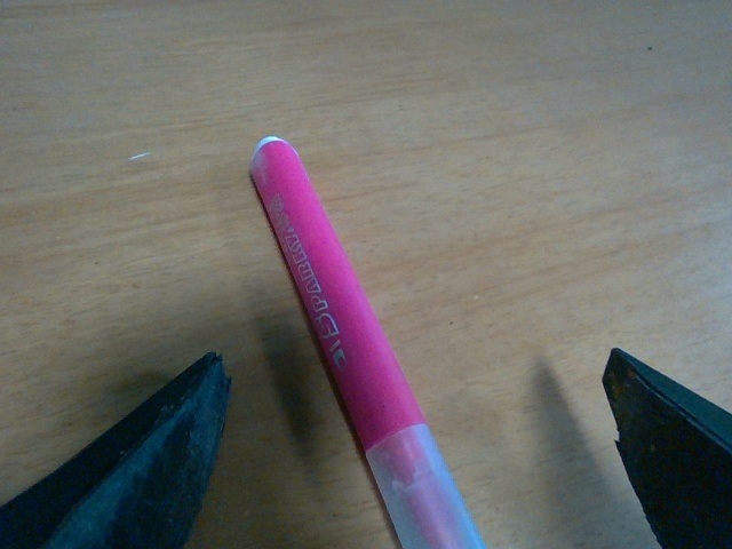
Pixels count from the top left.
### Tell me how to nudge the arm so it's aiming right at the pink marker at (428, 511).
2 millimetres right, then 14 millimetres down

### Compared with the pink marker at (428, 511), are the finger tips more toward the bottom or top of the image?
top

